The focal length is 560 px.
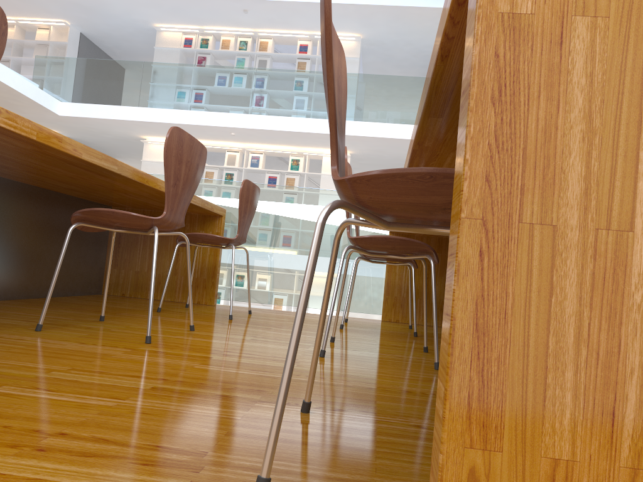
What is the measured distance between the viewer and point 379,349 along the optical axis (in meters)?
2.07

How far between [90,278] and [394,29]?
736 centimetres

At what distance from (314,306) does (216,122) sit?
5.65 m

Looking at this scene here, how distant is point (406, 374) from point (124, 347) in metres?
0.81

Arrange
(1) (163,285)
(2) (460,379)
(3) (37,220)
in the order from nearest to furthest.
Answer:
1. (2) (460,379)
2. (3) (37,220)
3. (1) (163,285)

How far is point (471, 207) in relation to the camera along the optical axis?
1.22 ft

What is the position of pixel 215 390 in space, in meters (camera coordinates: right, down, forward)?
(-0.22, 0.31, 1.16)

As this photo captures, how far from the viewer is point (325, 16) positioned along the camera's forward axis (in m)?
0.70

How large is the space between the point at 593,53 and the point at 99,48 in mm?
12372

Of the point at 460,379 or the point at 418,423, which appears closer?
the point at 460,379

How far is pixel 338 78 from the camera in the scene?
971mm

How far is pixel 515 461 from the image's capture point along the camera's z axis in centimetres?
36

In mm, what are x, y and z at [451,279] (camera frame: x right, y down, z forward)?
(91, 27, 389)

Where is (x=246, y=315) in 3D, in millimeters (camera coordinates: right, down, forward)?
(-402, 399, 2986)

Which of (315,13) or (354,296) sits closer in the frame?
(354,296)

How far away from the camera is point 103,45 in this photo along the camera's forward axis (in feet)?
36.3

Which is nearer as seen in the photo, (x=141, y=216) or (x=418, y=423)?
(x=418, y=423)

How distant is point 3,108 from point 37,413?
88 centimetres

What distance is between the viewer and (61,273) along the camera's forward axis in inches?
119

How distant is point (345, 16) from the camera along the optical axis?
28.9 feet

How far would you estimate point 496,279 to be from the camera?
0.37 metres

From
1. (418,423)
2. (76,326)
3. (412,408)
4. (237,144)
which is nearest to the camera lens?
(418,423)

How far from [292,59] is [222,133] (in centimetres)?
207
